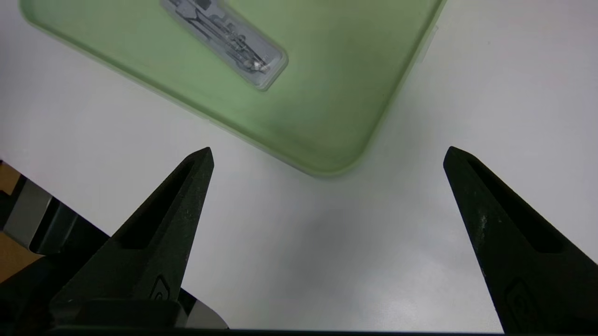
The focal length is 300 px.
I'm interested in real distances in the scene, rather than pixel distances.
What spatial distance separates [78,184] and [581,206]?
0.42 m

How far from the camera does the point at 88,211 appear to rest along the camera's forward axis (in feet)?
0.95

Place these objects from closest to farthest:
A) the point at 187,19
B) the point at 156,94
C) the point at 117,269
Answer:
the point at 117,269 < the point at 187,19 < the point at 156,94

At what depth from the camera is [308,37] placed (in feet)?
0.80

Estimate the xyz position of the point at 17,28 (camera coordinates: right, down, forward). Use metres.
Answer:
(-0.298, -0.148, 0.316)

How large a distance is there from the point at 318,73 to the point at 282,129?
0.05m

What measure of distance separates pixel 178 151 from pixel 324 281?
168 millimetres

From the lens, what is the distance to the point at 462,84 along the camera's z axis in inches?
8.66

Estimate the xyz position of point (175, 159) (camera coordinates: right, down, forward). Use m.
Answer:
(-0.112, -0.009, 0.270)

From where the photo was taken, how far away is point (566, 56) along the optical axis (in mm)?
206

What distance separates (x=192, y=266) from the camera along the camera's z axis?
0.26 meters

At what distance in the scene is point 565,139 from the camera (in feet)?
0.67

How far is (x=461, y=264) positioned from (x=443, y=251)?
0.049ft

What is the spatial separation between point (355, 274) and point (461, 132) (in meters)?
0.13

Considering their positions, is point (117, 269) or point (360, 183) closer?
point (117, 269)

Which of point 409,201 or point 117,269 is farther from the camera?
point 409,201

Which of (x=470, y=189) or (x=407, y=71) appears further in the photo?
(x=407, y=71)

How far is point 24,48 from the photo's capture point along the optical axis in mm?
313

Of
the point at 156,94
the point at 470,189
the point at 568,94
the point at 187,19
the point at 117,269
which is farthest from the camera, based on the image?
the point at 156,94

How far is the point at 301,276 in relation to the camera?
0.24 m

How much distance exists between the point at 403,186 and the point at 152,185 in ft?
0.71

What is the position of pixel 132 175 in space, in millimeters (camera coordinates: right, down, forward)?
(-156, 5, 280)

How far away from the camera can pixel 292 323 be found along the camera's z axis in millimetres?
242
